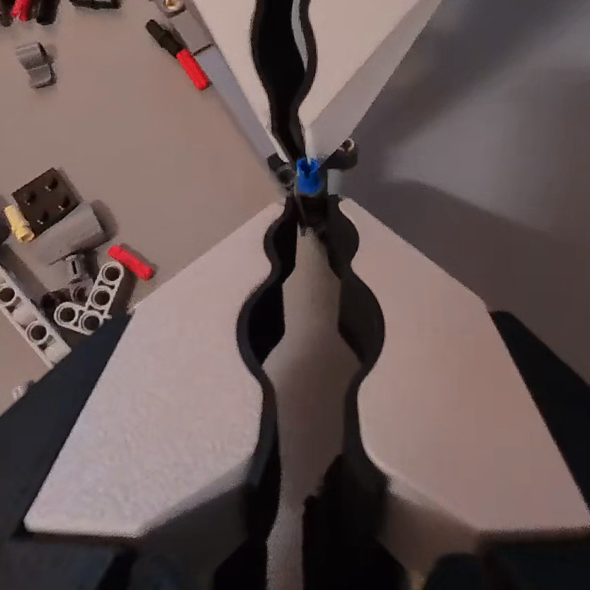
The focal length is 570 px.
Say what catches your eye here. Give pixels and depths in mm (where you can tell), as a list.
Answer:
- grey beam [192,30]
- blue pin [306,177]: 135 mm

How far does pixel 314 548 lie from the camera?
16.8 cm

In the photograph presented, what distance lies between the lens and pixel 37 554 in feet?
0.21

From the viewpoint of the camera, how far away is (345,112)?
0.12 meters

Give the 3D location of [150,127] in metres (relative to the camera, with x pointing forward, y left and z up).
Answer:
(0.194, 0.049, 0.058)

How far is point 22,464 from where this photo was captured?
0.239 ft

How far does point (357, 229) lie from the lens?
0.12 meters

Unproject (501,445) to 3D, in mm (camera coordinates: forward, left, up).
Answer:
(73, -27, -19)

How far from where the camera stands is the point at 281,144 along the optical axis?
5.36 inches

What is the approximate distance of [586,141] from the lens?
0.18 metres

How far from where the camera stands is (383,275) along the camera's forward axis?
0.10m
